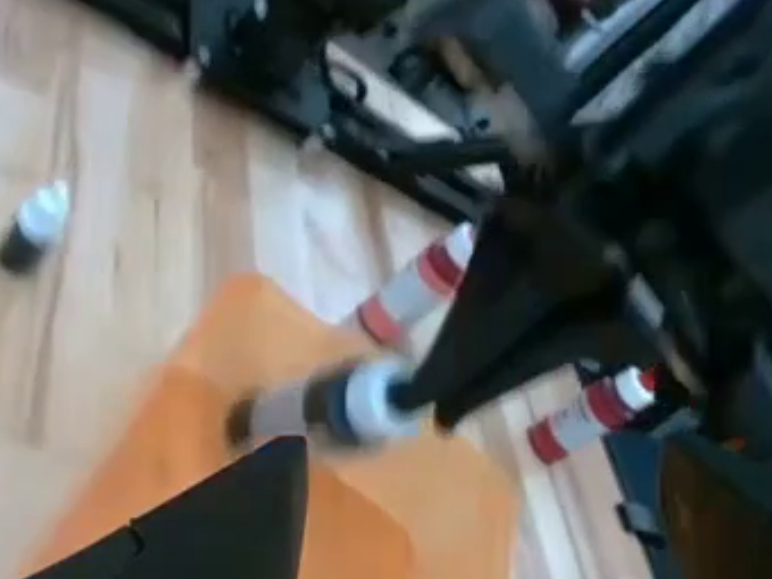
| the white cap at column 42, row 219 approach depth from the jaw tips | 0.215 metres |
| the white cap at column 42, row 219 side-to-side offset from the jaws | Left 0.174 metres |
